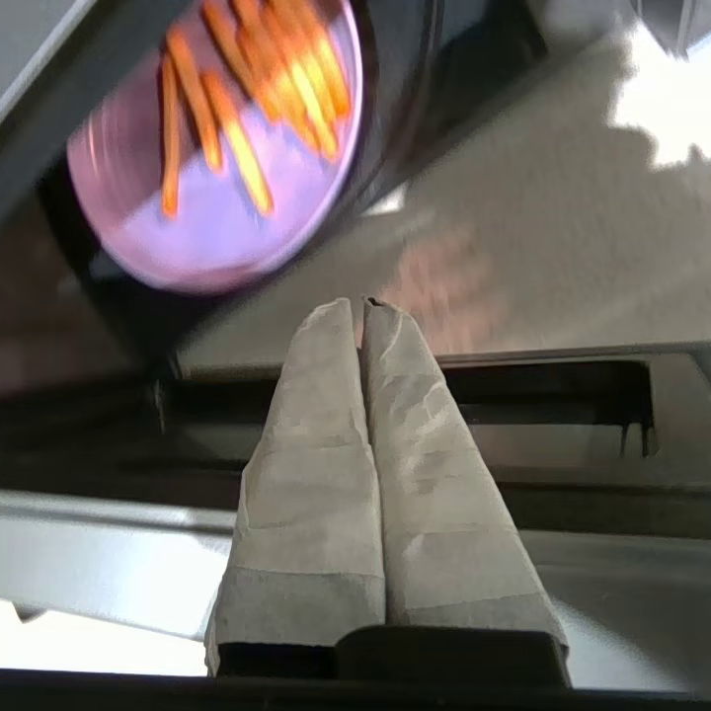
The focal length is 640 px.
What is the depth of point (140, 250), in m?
0.396
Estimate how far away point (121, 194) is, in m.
0.391
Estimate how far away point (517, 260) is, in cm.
36.1
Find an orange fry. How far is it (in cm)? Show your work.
Position in the image: (250, 171)
Endpoints: (209, 72), (268, 213)
Span in pixels = sqrt((268 - 209)**2 + (213 - 72)**2) = 153 px
Actual span ~ 8.5 cm
Depth = focal length * actual span / span in pixels = 640 * 8.5 / 153 = 35.6 cm
